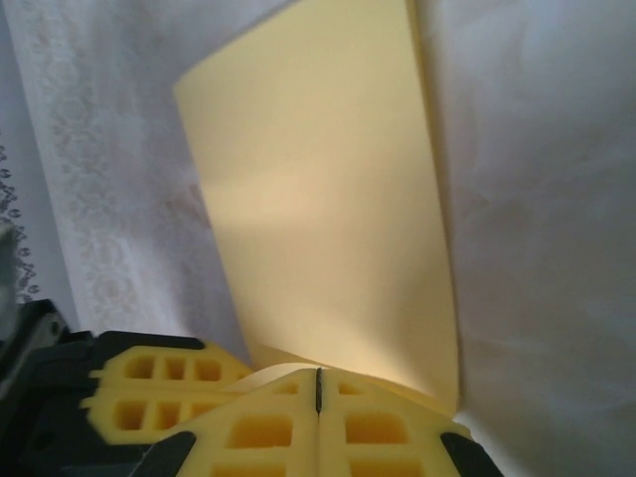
foreground pick, pixel (257,410) vs pixel (198,96)	Pixel (257,410)
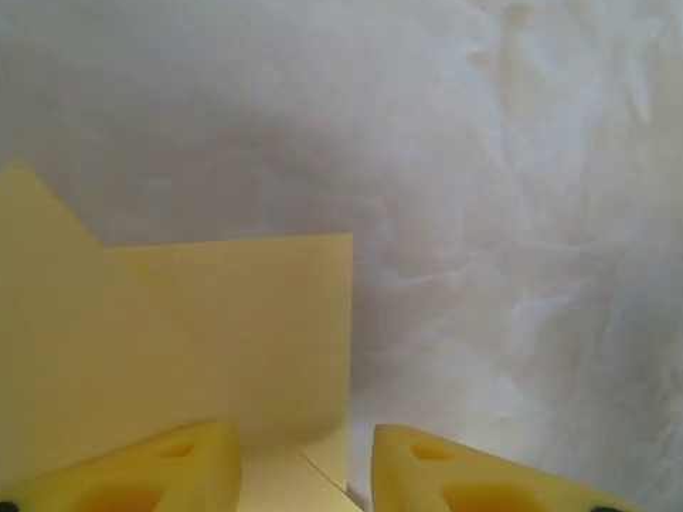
foreground pick, pixel (679,366) vs pixel (91,138)	Pixel (91,138)
